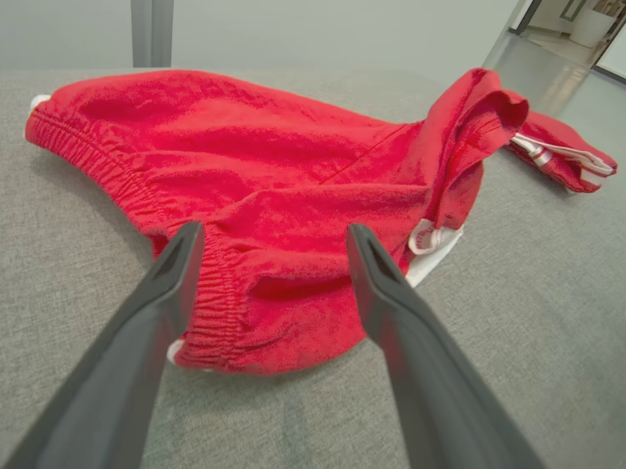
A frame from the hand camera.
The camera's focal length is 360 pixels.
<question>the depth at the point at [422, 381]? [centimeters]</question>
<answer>Around 6.9 cm.</answer>
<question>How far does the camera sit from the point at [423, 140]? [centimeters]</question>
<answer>Around 21.7 cm.</answer>
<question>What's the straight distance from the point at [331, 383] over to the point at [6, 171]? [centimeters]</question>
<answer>Around 21.3 cm.</answer>
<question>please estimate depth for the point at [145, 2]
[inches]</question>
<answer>Around 21.0 in.</answer>
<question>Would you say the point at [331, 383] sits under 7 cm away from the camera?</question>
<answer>No.</answer>
